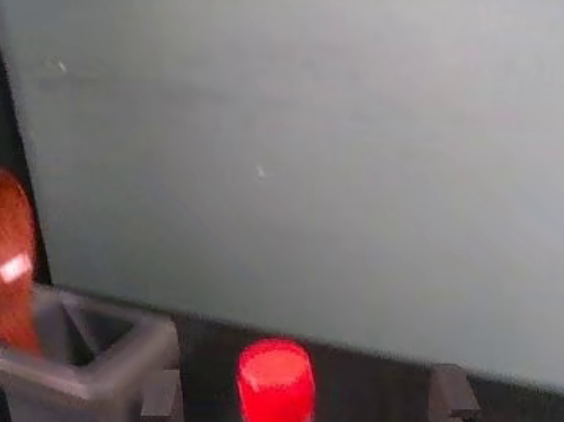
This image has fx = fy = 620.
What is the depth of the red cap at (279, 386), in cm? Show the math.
Physical span ≈ 3.0 cm
Opposite edges: (238, 386), (314, 386)
Apparent span = 314 − 238 = 76 px
Distance = focal length × physical span / apparent span = 620 × 3.0 / 76 = 24.5 cm
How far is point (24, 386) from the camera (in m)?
0.265
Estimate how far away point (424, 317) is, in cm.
85.4
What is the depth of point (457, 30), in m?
0.718
